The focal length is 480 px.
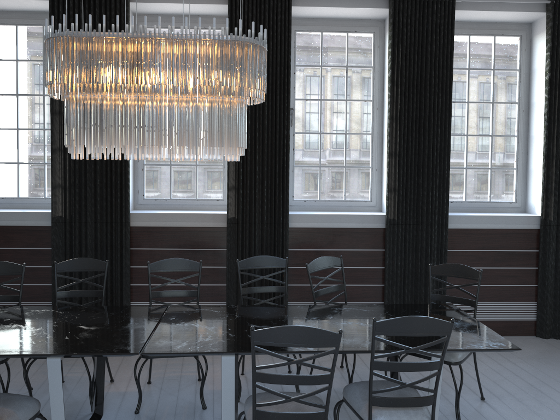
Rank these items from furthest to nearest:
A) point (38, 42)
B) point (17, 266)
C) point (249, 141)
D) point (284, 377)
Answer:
point (38, 42) > point (249, 141) > point (17, 266) > point (284, 377)

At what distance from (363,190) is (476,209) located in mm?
1220

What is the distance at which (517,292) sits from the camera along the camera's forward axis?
190 inches

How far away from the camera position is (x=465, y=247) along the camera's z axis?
4782 mm

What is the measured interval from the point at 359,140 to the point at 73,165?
9.25 ft

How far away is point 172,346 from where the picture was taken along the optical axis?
2.56 meters

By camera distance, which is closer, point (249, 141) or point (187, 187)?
point (249, 141)

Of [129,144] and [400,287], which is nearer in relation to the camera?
[129,144]

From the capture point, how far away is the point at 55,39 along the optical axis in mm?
2613

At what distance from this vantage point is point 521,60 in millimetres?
5059

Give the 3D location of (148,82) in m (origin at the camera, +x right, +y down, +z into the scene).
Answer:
(-0.73, -0.60, 2.69)

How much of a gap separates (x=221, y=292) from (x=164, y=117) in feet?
8.04

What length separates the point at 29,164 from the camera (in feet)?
16.2

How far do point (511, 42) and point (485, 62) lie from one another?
1.12ft

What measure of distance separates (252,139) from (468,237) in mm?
2336

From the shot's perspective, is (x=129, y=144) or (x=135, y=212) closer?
(x=129, y=144)

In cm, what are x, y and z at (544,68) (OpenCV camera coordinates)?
(263, -122, 481)

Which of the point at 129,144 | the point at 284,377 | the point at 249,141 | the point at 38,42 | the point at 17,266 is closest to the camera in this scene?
the point at 284,377

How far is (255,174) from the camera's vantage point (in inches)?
182

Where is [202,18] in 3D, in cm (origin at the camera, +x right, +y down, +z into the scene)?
(-79, -175, 493)

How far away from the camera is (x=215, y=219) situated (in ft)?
15.3

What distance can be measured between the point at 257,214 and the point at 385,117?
5.39 ft

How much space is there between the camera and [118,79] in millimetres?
2614
